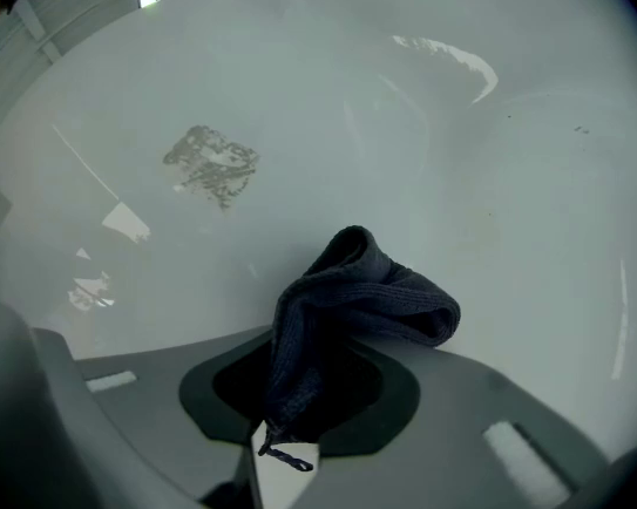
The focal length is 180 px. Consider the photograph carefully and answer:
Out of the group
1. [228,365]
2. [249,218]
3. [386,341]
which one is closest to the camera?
[228,365]

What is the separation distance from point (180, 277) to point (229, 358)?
74mm

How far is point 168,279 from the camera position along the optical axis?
0.323 ft

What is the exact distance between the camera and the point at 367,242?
99mm

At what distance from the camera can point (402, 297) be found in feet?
0.277

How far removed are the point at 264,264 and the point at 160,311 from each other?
84mm

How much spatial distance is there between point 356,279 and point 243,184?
0.338ft

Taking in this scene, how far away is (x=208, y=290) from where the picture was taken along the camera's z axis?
10.9cm

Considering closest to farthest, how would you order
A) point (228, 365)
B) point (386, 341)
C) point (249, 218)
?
point (228, 365) < point (386, 341) < point (249, 218)

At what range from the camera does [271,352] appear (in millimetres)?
81

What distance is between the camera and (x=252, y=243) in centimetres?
12.1

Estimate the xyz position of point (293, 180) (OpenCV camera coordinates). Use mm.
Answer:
(-19, -59, 133)

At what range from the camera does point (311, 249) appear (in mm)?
136

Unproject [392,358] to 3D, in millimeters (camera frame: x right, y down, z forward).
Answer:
(31, 44, 67)

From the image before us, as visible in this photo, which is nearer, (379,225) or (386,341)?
(386,341)

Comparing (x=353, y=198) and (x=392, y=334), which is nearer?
(x=392, y=334)

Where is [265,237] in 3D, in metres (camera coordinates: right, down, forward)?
(-0.038, -0.012, 0.124)

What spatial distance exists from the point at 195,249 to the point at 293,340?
0.089 metres

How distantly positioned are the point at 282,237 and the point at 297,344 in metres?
0.075

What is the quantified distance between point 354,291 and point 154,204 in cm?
14.3

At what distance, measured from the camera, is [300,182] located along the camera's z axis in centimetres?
13.5

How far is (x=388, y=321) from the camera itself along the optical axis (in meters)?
0.090

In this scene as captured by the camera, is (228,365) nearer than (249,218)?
Yes
